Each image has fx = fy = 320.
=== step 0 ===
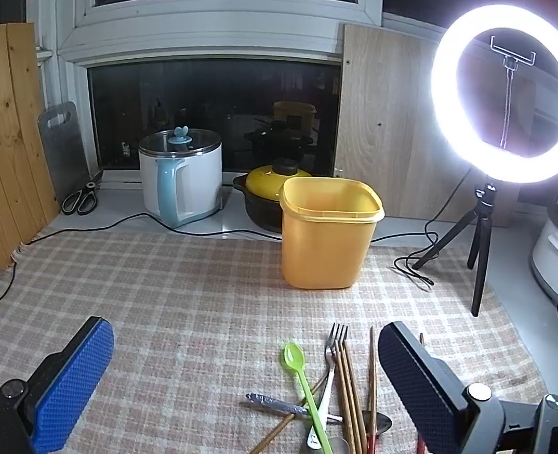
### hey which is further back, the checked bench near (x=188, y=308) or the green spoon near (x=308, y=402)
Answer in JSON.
{"result": "checked bench"}

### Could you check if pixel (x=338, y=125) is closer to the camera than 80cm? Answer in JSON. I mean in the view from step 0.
{"result": true}

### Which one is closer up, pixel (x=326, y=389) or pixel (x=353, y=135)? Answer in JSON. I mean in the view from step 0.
{"result": "pixel (x=326, y=389)"}

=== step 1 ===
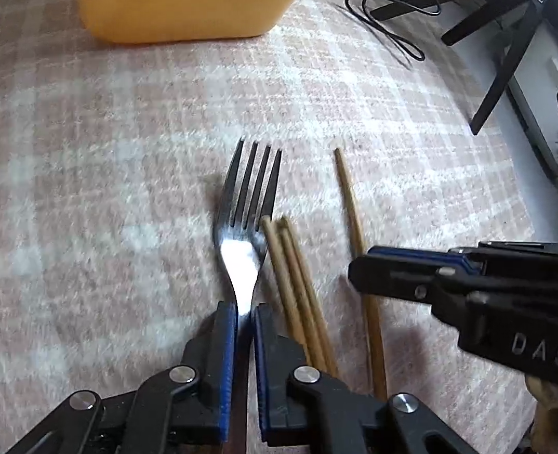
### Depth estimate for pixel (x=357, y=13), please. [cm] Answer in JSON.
{"result_cm": 22.8}

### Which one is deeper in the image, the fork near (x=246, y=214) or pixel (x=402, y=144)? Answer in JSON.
{"result": "pixel (x=402, y=144)"}

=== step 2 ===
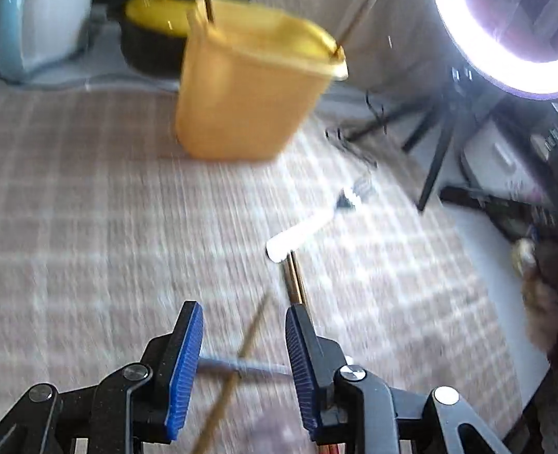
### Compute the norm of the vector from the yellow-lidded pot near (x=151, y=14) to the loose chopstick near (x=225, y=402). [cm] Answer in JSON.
{"result_cm": 40.5}

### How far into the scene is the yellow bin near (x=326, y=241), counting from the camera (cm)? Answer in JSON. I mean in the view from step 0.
{"result_cm": 42.8}

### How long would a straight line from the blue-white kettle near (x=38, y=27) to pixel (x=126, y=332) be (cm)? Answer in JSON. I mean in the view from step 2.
{"result_cm": 35.4}

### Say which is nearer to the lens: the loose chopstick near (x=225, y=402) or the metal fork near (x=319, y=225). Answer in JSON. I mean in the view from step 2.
{"result": "loose chopstick"}

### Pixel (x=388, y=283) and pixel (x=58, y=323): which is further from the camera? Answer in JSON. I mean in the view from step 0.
{"result": "pixel (x=388, y=283)"}

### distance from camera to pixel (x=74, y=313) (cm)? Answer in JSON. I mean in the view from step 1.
{"result_cm": 9.8}

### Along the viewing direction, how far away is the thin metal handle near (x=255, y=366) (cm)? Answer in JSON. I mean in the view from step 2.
{"result_cm": 22.3}

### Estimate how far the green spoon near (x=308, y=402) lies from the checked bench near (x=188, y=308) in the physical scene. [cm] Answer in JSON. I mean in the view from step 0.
{"result_cm": 21.3}

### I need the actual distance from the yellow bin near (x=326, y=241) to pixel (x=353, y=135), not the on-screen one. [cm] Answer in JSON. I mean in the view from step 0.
{"result_cm": 30.8}

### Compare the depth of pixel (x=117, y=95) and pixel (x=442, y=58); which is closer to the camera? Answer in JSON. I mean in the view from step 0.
{"result": "pixel (x=442, y=58)"}

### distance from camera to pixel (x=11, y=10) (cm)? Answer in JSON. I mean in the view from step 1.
{"result_cm": 10.3}

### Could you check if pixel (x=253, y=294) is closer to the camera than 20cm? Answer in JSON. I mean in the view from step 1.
{"result": true}

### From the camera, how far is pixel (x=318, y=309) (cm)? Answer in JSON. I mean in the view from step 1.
{"result_cm": 13.4}

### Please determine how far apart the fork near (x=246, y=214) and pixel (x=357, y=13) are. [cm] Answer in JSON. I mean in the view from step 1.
{"result_cm": 21.9}

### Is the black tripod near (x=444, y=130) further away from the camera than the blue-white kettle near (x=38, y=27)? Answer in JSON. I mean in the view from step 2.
{"result": true}

